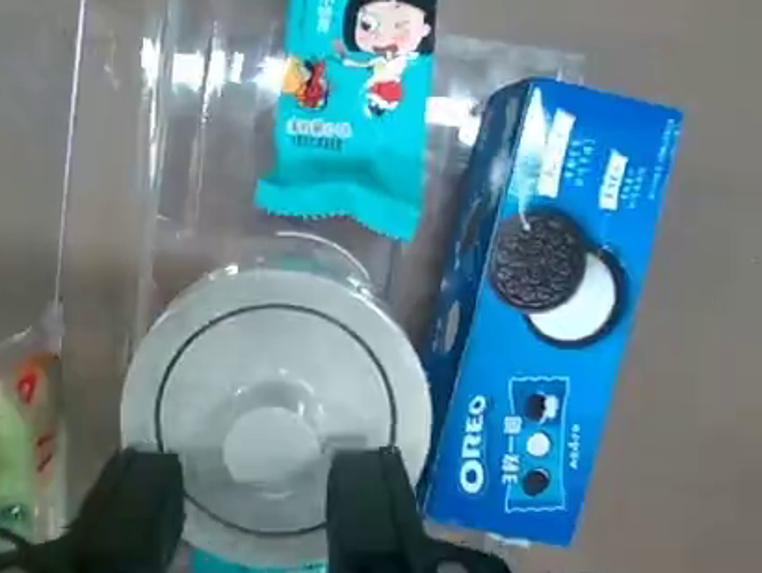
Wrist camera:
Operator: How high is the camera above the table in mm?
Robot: 349
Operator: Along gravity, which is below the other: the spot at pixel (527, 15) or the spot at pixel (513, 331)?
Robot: spot at pixel (527, 15)
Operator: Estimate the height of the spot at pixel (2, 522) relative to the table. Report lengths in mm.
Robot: 184
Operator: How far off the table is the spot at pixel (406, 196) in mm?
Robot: 116
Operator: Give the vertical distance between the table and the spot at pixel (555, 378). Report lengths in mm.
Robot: 84
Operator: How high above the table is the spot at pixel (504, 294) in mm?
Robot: 83
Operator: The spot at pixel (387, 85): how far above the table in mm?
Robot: 126
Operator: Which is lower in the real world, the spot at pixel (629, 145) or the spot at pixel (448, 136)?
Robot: spot at pixel (448, 136)
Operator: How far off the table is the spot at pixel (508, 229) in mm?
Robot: 83
